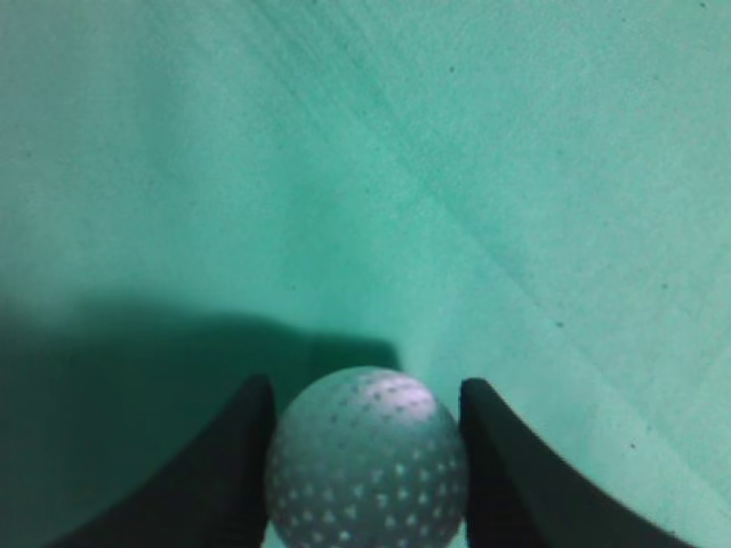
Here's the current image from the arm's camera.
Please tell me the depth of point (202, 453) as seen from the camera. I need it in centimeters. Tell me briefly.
The distance from the camera to point (202, 453) is 8.2 cm.
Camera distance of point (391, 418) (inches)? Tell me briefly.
Looking through the camera, point (391, 418) is about 4.1 in away.
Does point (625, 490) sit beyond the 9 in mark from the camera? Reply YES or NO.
NO
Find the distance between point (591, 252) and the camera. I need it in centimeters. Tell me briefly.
The camera sees point (591, 252) at a depth of 13.7 cm.
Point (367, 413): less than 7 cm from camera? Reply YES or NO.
NO
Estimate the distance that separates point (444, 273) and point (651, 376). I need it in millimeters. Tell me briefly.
Point (444, 273) and point (651, 376) are 58 mm apart.
